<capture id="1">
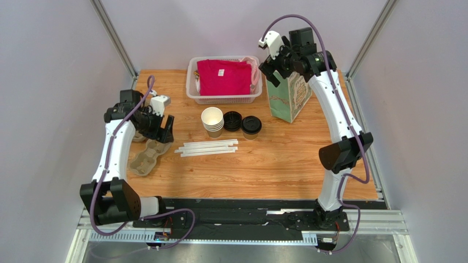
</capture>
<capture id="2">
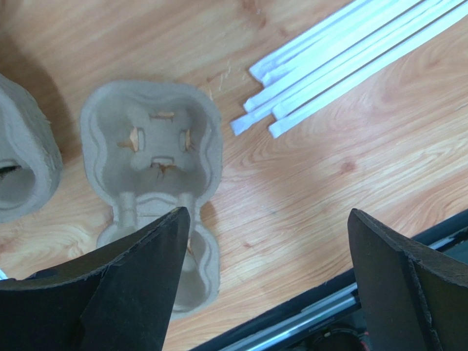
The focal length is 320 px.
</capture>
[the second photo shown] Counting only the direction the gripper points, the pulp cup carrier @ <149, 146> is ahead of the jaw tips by 12.3 cm.
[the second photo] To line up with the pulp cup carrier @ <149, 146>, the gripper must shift left.
